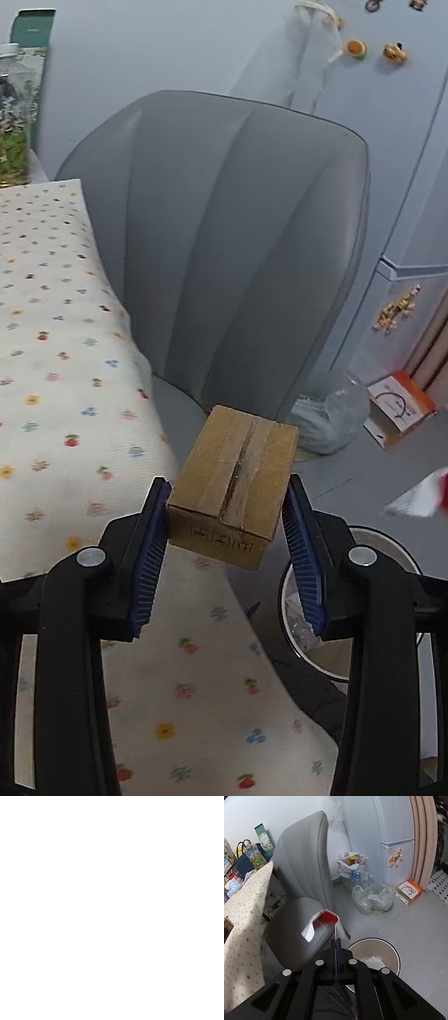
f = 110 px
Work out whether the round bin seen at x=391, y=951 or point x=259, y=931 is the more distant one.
round bin seen at x=391, y=951
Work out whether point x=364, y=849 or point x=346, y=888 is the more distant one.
point x=346, y=888
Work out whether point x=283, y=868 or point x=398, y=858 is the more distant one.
point x=398, y=858
